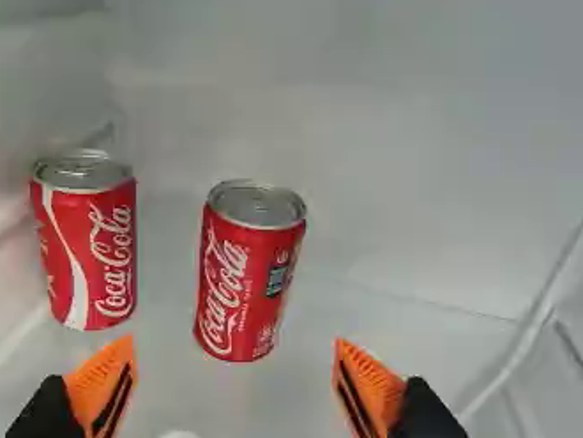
The fridge at (x=414, y=105) remains still. In the picture, must the upright red can at (x=249, y=269) travel down or up to get to it? up
From this view, does the upright red can at (x=249, y=269) appear narrower than 2.7 centimetres? Write 1 for yes and 0 for no. 0
right or left: where does the fridge at (x=414, y=105) have to go to get to the upright red can at (x=249, y=269)? left
